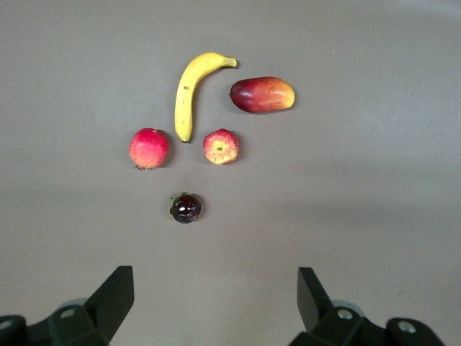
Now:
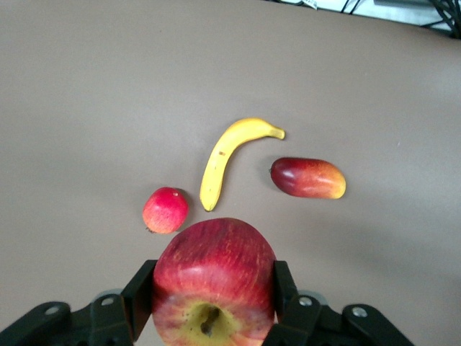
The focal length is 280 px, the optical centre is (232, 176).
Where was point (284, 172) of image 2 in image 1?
[241, 93]
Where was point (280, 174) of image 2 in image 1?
[238, 95]
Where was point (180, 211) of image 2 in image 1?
[161, 144]
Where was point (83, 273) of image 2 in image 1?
[89, 222]
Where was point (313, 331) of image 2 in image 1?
on the gripper
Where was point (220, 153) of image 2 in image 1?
[185, 87]
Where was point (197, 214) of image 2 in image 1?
[176, 149]
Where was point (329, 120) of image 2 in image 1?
[272, 42]
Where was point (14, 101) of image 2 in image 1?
out of view
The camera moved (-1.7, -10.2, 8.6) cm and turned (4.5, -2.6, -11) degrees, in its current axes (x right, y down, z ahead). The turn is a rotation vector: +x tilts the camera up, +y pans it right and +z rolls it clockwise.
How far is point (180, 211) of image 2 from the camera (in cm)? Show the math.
Match in image 1: (161, 144)
Lens distortion: small
Corrected for the turn = (161, 144) rotated by (-4.5, 2.6, 11) degrees = (180, 155)
Disparity in y = 155 − 211 = -56 px
Pixels from centre = 155 − 176 = -21 px
Depth = (focal length × move down − pixels from centre × move ahead) ÷ disparity = (280 × (-10.2) − (-21) × 8.6) ÷ (-56) = (-2856 − (-180.6)) ÷ (-56) = -2675.4 ÷ (-56) = 47.8 cm
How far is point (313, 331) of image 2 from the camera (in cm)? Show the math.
Match in image 1: it moves with the camera, so can't triangulate
Depth by eye ≈ 9.3 cm
